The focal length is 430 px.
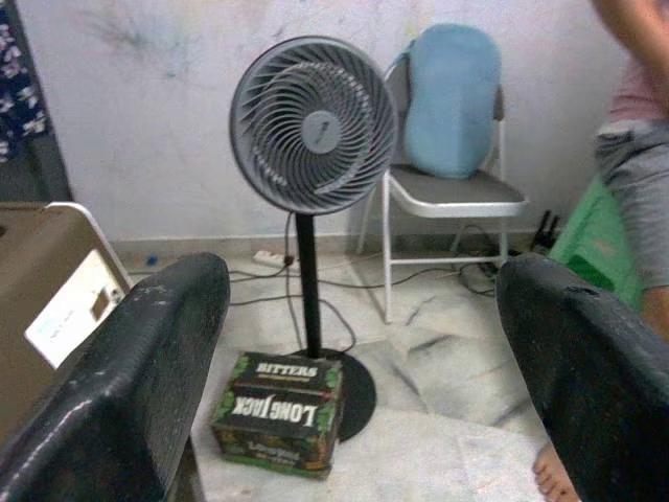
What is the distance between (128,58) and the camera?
117.6 cm

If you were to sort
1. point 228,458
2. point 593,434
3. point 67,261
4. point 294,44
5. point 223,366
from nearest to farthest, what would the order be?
point 593,434 < point 67,261 < point 294,44 < point 228,458 < point 223,366

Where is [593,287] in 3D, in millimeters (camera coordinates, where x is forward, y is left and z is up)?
(76, -46, -6)

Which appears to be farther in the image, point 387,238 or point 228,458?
point 387,238

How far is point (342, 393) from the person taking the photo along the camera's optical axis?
921 millimetres

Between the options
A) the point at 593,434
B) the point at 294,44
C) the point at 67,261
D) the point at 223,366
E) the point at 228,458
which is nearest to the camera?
the point at 593,434

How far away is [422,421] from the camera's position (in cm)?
98.4

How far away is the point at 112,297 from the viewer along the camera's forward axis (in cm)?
33.6

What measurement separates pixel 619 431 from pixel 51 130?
1.462m

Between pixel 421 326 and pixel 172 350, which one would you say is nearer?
pixel 172 350

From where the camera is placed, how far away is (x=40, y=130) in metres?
0.993

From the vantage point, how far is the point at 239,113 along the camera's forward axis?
580 mm

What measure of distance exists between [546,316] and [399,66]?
51.86 inches

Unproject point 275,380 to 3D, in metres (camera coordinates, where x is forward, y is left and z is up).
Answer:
(0.879, 0.127, -0.262)

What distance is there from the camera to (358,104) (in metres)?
0.643

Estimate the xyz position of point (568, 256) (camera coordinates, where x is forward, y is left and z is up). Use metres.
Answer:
(1.050, -0.573, -0.009)

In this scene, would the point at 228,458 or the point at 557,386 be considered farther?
the point at 228,458

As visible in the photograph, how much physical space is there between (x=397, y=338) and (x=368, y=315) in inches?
4.69

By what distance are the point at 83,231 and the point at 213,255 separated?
10.91 inches

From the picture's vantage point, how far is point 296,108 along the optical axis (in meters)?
0.615

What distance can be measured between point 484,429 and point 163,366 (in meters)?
1.059

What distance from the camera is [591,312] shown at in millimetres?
69

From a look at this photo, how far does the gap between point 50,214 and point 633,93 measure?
1.013 meters
